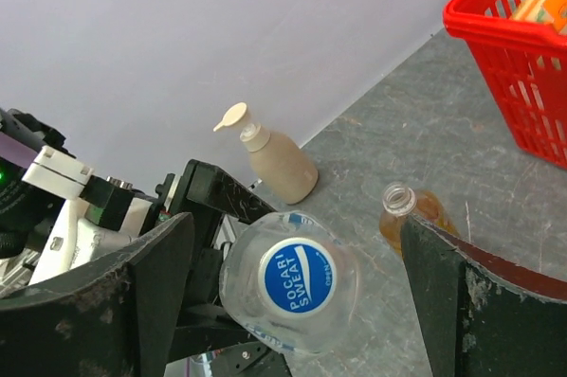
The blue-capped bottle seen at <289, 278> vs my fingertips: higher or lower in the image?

Lower.

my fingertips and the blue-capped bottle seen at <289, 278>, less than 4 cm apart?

Yes.

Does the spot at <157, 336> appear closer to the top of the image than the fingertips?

No.

